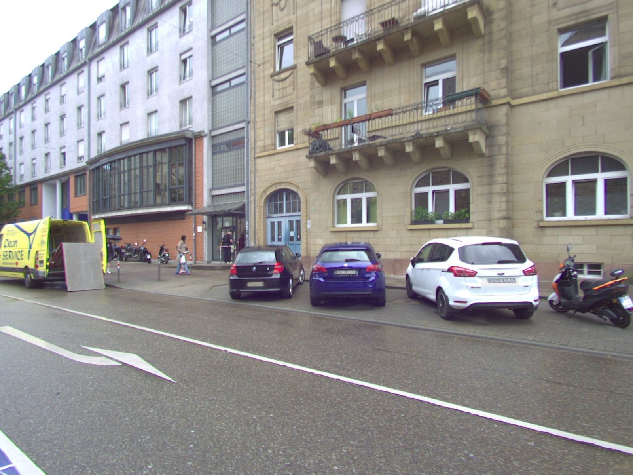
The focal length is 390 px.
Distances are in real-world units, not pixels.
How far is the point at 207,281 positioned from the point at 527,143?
11.6 metres

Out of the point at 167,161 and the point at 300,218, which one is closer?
the point at 300,218

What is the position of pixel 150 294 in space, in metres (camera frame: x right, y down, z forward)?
(-5.27, 1.75, 12.14)

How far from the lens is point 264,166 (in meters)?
18.9

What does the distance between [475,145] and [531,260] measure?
19.5ft

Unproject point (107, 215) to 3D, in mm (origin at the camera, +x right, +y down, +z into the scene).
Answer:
(-14563, -1521, 26490)

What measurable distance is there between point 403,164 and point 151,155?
1589 centimetres

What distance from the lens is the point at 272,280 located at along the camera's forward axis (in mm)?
10078

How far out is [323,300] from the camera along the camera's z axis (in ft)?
30.7

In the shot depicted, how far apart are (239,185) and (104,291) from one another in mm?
9330

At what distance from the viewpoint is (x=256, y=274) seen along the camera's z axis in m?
10.1

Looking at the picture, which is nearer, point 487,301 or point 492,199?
point 487,301

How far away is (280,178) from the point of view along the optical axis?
721 inches

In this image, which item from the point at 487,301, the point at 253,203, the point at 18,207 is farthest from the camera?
the point at 18,207

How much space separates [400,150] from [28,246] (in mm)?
13889

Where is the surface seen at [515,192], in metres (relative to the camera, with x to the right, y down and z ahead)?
(6.13, -1.35, 12.73)

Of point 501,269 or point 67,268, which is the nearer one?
point 501,269

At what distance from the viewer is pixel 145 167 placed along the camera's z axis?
25.8m

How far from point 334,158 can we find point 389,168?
206 centimetres

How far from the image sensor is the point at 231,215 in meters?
20.9

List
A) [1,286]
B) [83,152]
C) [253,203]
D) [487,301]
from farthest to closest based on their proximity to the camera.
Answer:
[83,152] → [253,203] → [1,286] → [487,301]

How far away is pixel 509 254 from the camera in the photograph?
7433 mm

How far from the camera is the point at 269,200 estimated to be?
19.1m
